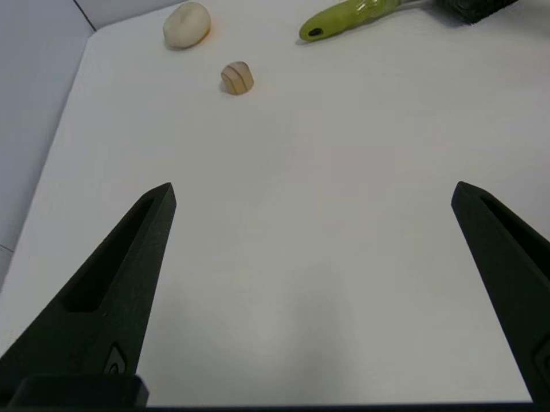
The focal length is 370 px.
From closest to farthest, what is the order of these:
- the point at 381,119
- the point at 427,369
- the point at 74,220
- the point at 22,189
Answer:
the point at 427,369
the point at 381,119
the point at 74,220
the point at 22,189

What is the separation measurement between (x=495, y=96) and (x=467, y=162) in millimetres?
83

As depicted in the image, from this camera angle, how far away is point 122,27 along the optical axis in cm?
59.4

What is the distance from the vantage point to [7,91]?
42.3 cm

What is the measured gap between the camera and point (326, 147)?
1.120 feet

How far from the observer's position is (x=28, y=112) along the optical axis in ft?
1.460

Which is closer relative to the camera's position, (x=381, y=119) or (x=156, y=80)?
(x=381, y=119)

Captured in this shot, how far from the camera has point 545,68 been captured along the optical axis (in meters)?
0.327

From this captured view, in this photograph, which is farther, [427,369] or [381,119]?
[381,119]

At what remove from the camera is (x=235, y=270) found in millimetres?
293

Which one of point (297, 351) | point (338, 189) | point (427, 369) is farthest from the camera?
point (338, 189)

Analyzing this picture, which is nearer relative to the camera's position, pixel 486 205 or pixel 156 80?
pixel 486 205

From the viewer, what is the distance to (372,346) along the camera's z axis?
0.763ft

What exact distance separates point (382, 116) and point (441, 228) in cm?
13.0

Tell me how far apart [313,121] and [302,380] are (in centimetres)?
23.6

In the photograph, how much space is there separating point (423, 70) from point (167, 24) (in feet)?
1.100

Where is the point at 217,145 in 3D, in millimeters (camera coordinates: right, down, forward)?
(-58, -62, 382)

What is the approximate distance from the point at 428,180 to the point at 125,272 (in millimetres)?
264

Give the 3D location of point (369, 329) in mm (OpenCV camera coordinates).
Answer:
(62, 81, 239)

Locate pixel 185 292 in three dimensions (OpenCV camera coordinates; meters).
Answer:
(-0.070, 0.069, 0.293)

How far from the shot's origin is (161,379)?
258 mm

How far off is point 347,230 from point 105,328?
23.2 centimetres

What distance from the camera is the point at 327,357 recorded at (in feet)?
0.774
